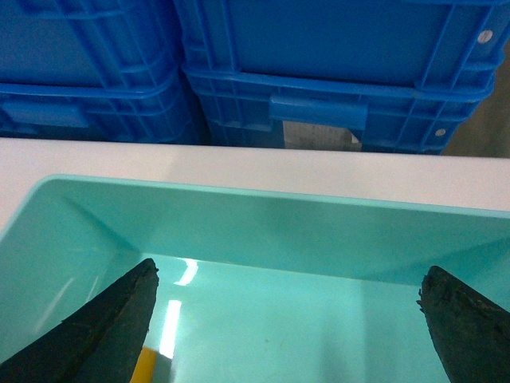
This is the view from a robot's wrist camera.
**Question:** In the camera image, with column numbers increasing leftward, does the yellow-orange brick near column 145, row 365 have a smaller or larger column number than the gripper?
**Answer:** Larger.

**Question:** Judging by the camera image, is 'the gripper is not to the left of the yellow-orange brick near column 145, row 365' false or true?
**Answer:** True.

